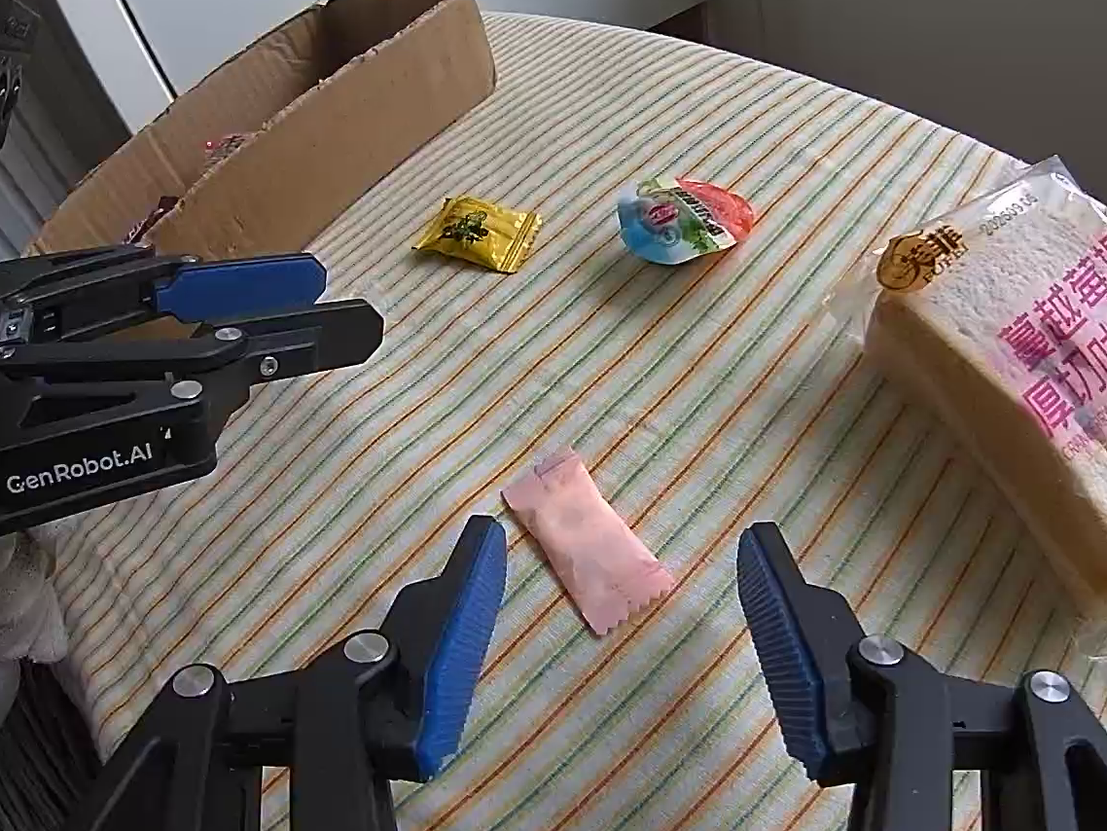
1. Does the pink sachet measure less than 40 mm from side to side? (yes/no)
Yes
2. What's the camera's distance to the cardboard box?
Roughly 214 mm
